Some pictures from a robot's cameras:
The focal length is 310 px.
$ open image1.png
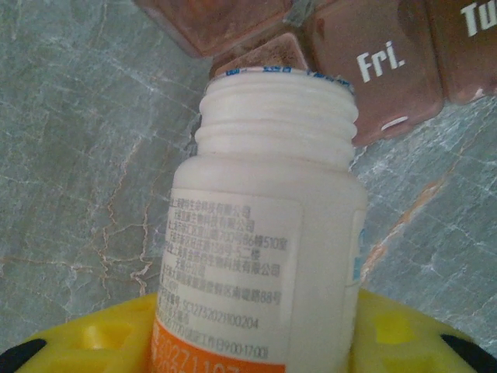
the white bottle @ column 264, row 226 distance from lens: 5 centimetres.
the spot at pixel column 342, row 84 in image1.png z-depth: 6 centimetres.
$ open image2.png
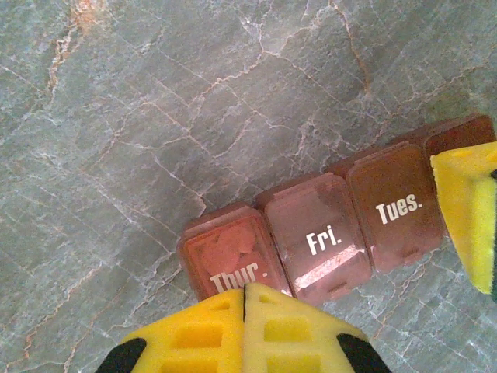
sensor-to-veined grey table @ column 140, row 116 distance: 10 centimetres.
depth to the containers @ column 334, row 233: 10 centimetres.
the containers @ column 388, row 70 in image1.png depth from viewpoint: 8 centimetres.
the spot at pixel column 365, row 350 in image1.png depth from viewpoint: 6 centimetres.
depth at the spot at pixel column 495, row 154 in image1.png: 11 centimetres.
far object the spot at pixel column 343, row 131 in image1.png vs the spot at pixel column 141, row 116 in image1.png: The spot at pixel column 141, row 116 in image1.png.
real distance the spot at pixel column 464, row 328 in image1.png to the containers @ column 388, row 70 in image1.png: 14 centimetres.
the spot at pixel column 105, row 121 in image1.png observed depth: 11 centimetres.
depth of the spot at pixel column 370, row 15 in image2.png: 12 centimetres.
